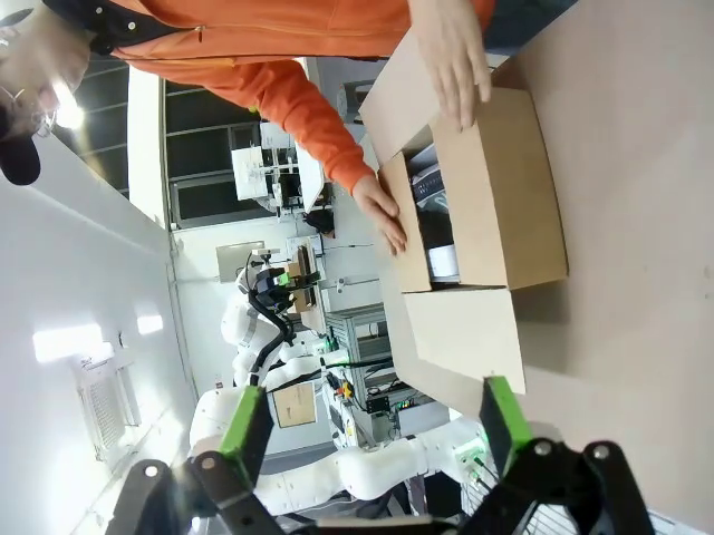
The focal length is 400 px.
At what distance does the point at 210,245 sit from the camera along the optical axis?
219.08 inches

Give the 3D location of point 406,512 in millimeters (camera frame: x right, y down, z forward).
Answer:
(375, 1814, 2735)

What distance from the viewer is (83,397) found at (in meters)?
2.029

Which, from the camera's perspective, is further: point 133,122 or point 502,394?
point 133,122

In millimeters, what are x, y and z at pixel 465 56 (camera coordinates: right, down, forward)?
(115, -236, 377)

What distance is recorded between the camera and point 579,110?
386 millimetres

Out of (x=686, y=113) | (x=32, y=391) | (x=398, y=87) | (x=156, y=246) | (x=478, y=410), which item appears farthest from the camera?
(x=156, y=246)

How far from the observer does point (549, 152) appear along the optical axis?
0.451 meters

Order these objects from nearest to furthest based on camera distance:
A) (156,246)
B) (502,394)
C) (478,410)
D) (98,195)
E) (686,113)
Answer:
(502,394) → (686,113) → (478,410) → (98,195) → (156,246)

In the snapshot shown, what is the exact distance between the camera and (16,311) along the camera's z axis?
155.2 centimetres

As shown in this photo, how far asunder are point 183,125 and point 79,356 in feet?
15.852

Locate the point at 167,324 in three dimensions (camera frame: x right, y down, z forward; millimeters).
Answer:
(-2297, 580, 4493)

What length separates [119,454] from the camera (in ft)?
7.454

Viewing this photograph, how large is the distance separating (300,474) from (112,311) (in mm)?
2741

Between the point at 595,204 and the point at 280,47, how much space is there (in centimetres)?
49.3

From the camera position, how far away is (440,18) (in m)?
0.362

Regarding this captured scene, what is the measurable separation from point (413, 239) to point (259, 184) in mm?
4531

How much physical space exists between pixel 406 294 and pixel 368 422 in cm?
192.8

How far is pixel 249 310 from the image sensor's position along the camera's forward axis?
3.365 ft

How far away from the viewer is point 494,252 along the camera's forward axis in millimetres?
435

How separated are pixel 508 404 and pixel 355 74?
383.1 cm

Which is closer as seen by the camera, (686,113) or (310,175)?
(686,113)

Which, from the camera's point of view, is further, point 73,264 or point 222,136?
point 222,136
